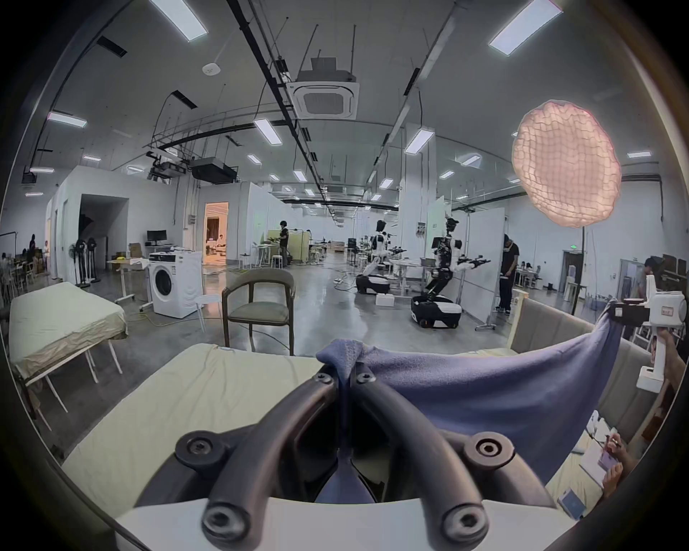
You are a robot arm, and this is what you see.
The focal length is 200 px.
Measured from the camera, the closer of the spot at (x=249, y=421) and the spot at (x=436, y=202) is the spot at (x=249, y=421).
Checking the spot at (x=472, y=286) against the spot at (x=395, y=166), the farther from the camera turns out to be the spot at (x=395, y=166).
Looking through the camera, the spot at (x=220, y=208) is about 6.48 m away.
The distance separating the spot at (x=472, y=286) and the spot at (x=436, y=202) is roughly 1.94 m.
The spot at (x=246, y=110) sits 4.25 m from the camera.
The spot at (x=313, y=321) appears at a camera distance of 2.71 m.
